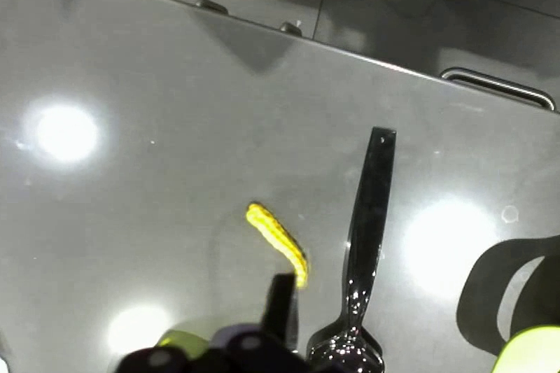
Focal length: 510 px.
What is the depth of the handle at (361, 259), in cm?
37.6
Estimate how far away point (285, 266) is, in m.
0.38
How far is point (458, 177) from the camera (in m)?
0.35
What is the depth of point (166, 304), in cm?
39.8
